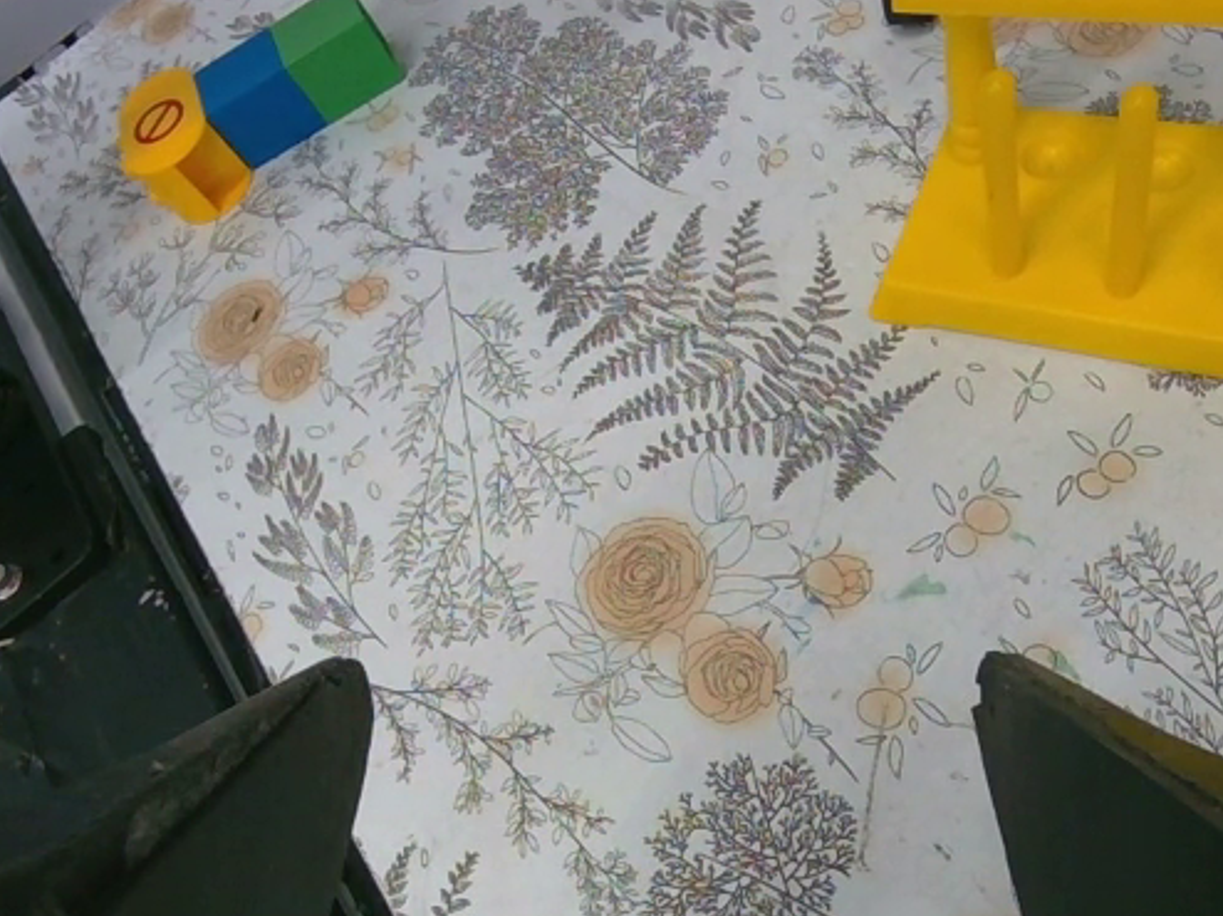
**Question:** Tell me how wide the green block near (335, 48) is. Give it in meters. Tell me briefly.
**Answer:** roughly 0.038 m

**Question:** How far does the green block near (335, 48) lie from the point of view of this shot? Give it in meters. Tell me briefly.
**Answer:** Estimated at 0.428 m.

